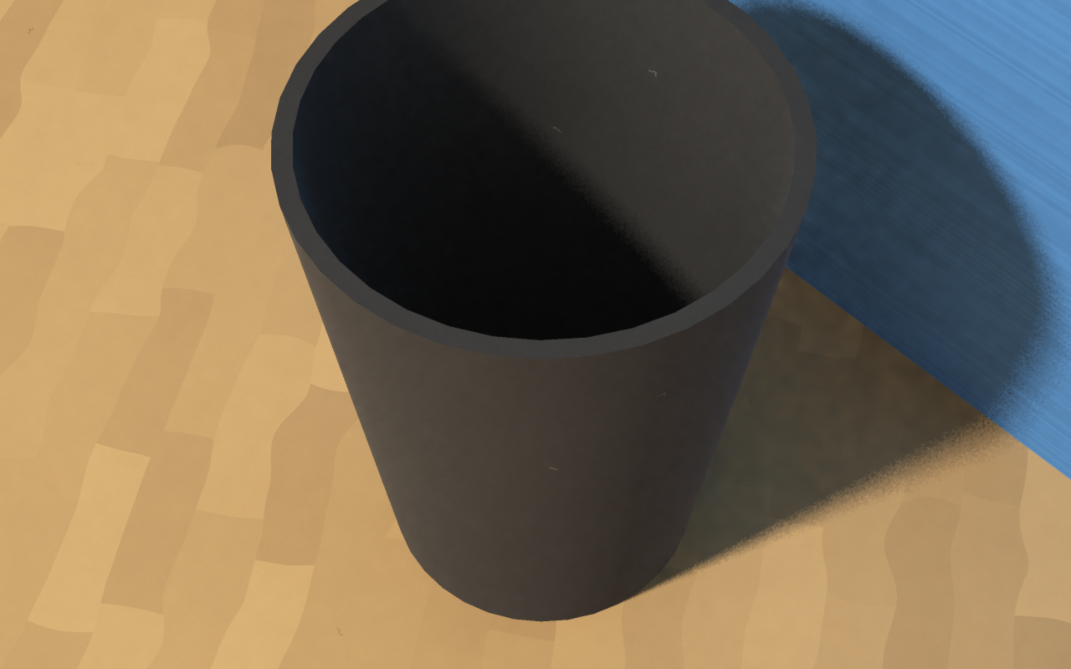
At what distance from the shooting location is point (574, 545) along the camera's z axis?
0.308 metres

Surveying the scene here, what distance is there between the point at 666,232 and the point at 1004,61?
0.202ft

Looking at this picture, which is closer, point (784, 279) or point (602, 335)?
point (602, 335)

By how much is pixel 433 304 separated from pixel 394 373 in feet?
0.230

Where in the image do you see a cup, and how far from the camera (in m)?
[543,237], 0.338 m

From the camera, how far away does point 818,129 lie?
1.136 ft

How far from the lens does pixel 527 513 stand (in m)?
0.296

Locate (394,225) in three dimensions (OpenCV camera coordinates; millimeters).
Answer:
(-23, -18, 319)

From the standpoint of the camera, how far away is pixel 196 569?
34.3 centimetres

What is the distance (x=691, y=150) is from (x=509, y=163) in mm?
33

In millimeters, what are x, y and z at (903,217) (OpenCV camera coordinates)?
(65, -21, 343)

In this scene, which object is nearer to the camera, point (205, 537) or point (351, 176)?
point (351, 176)

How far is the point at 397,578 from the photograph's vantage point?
34.1cm

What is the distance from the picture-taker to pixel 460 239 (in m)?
0.333

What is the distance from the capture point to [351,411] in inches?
14.24

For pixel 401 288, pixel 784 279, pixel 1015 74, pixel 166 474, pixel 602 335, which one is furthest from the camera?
pixel 784 279

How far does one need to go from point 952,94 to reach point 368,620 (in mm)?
132

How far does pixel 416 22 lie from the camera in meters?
0.296
